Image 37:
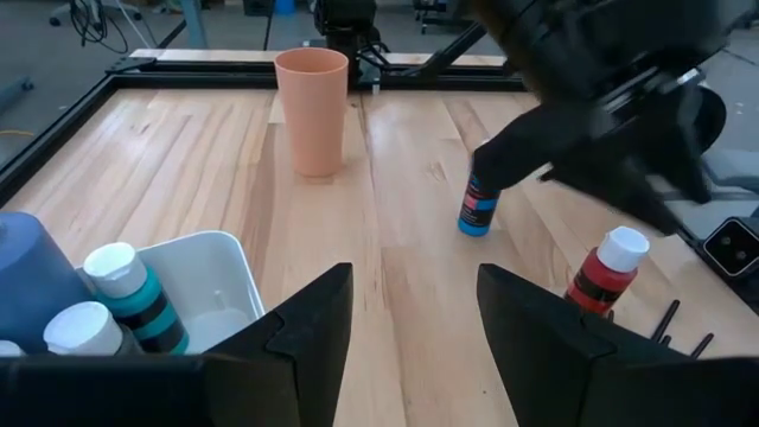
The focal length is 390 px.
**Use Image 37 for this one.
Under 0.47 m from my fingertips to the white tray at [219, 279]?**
yep

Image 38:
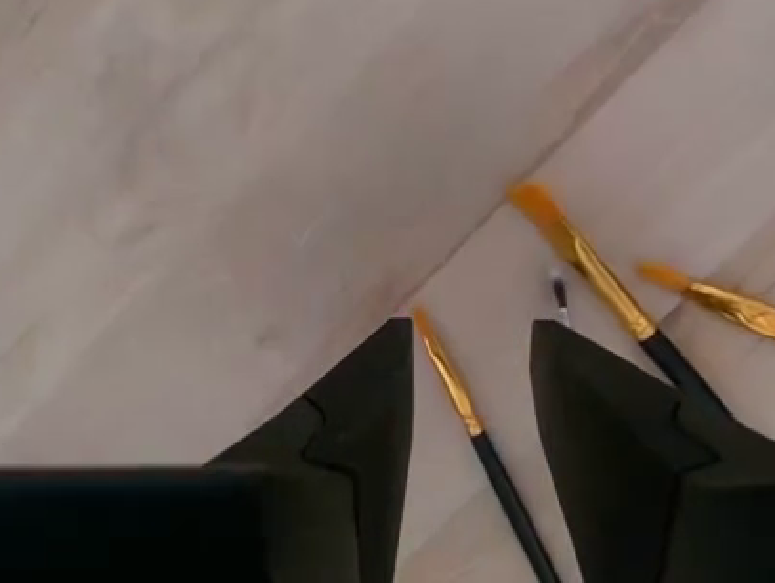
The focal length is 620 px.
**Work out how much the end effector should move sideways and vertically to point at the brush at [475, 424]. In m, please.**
0.003 m right and 0.034 m down.

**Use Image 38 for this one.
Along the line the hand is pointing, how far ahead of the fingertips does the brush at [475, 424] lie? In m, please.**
0.026 m along the approach axis.

